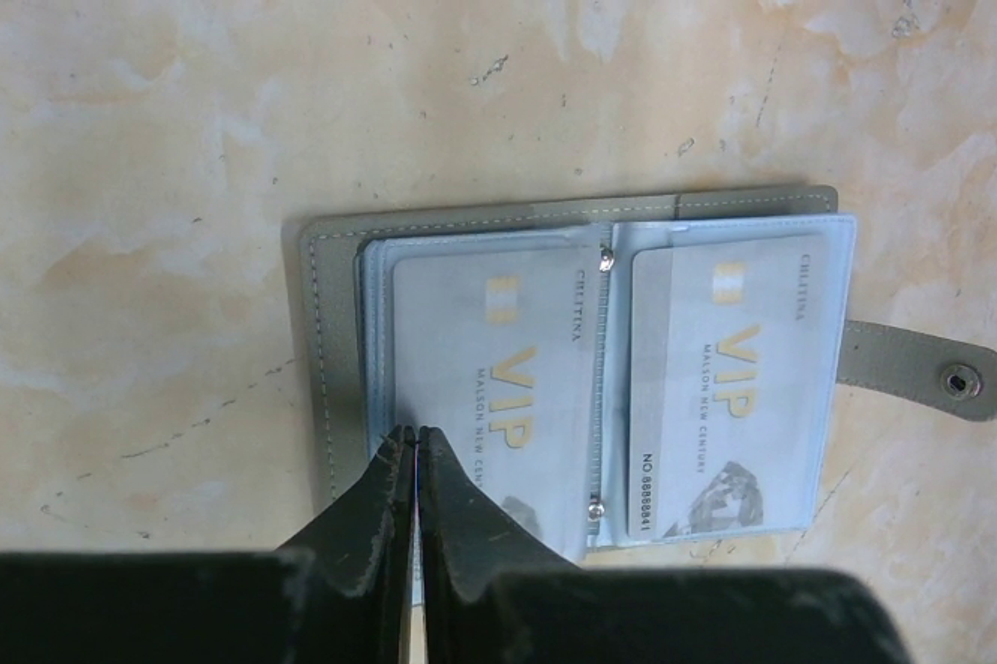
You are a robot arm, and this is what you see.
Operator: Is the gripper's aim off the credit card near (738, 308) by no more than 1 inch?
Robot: No.
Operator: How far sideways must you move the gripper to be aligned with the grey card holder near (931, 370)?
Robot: Right by 5.7 inches.
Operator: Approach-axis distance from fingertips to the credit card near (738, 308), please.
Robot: Approx. 1.6 inches.
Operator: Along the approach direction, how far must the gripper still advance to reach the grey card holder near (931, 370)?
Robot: Approx. 1.3 inches.
